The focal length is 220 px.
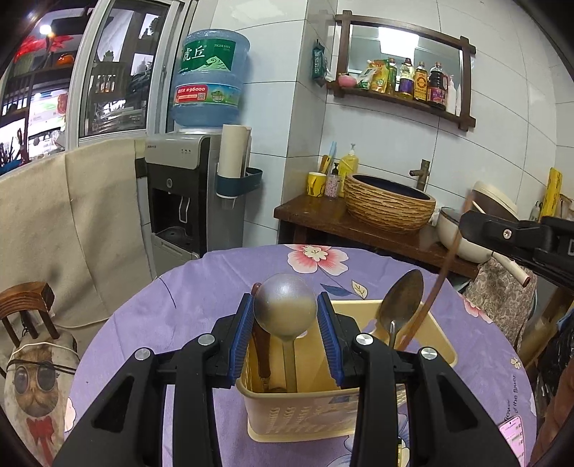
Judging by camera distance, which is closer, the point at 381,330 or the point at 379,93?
the point at 381,330

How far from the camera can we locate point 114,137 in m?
0.564

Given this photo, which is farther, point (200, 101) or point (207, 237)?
point (207, 237)

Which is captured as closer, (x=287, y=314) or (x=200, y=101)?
(x=287, y=314)

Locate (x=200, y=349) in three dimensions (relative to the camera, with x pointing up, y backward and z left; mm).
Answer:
(-41, -72, 33)

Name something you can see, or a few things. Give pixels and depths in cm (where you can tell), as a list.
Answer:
- desk (201, 287): 34.6 cm
- pink card (513, 437)
- pale yellow utensil basket (305, 413): 10.0 cm

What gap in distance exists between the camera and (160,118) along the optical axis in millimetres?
719

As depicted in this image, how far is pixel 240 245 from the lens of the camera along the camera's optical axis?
99.9cm

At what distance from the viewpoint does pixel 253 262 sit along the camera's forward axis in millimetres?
435

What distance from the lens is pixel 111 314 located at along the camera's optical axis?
0.697 metres

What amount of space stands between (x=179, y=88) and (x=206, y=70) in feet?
0.375

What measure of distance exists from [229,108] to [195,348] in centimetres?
78.8

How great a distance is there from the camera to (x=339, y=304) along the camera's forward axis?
0.149m

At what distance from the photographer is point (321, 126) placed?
101.3 centimetres

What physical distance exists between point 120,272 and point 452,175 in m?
1.600

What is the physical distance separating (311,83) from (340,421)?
997 millimetres

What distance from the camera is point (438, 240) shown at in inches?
28.15

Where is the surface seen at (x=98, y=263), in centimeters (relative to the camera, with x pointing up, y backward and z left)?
(-8.3, -61.1, 72.3)
